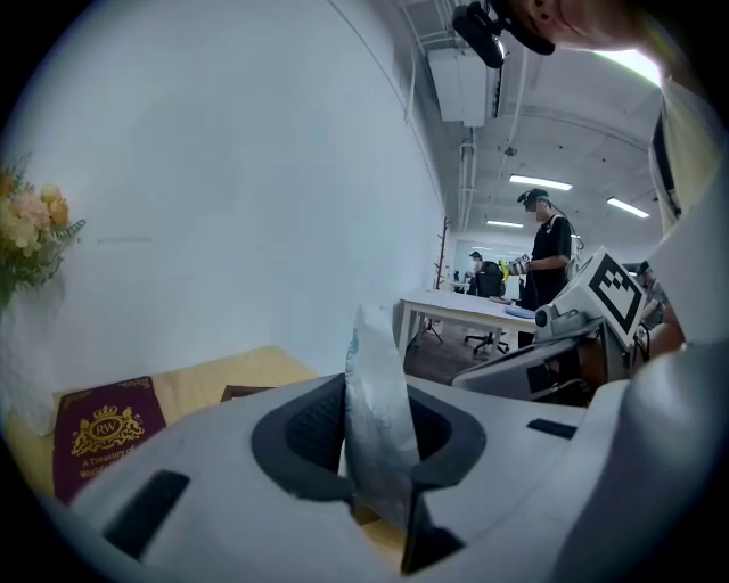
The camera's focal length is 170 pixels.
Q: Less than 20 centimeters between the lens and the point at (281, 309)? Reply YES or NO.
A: NO
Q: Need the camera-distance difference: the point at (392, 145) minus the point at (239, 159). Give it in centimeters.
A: 53.3 centimeters
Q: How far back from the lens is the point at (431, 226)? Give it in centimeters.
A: 177.7 centimeters
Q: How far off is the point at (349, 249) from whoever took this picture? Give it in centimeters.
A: 60.3 centimeters
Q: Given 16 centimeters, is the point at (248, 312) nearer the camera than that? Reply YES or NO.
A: NO
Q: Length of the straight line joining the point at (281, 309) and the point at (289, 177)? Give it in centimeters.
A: 32.3 centimeters
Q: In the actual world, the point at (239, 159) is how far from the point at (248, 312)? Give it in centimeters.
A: 31.2 centimeters
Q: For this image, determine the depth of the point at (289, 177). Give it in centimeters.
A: 34.8 centimeters
